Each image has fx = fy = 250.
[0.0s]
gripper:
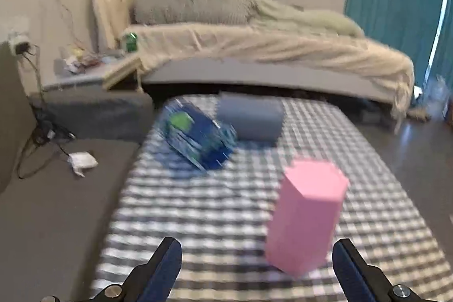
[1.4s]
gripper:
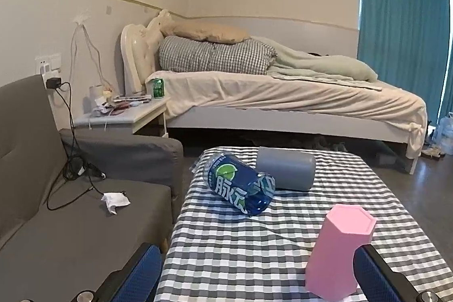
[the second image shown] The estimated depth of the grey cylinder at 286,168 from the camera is 41.9 cm.
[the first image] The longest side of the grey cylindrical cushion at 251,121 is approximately 10.0 cm.
